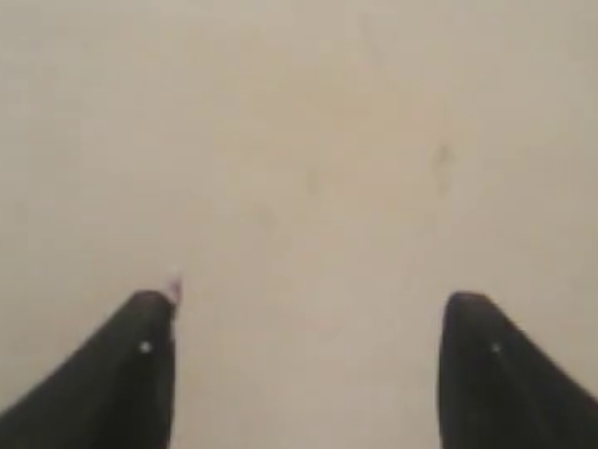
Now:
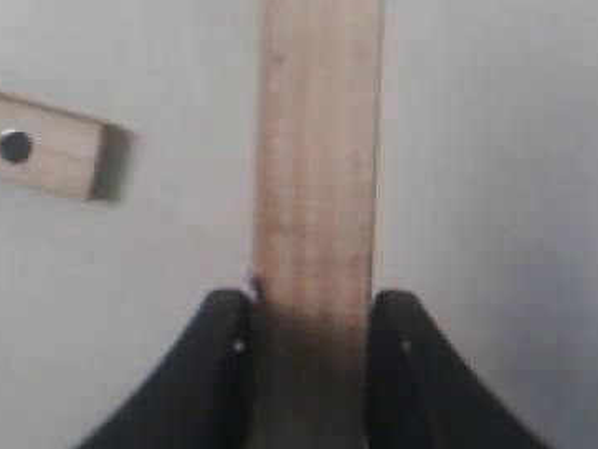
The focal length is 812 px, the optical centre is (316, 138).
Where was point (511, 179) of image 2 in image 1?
[22, 219]
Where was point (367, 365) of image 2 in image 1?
on the gripper
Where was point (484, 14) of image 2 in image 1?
[13, 130]
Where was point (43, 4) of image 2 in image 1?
out of view
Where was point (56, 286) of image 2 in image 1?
out of view
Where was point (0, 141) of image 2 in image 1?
out of view
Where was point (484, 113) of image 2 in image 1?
[9, 182]
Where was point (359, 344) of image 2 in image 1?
on the gripper
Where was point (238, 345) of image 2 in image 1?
on the gripper
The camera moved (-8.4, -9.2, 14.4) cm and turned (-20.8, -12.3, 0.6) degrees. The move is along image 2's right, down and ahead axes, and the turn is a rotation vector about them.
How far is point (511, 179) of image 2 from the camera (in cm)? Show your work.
In image 1: (22, 219)
Lens distortion: small
Corrected for the turn = (22, 219) rotated by (20.8, 12.3, -0.6) degrees = (203, -77)
Parallax in x = 203 - 511 = -308 px
Pixels from centre = 203 - 316 = -113 px
Depth = (focal length * move right - pixels from centre * move ahead) / parallax = (812 * (-8.4) - (-113) * 14.4) / (-308) = (-6820.8 - (-1627.2)) / (-308) = -5193.6 / (-308) = 16.9 cm
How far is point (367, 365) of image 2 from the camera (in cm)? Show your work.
In image 1: it moves with the camera, so can't triangulate
Estimated depth ≈ 9.6 cm
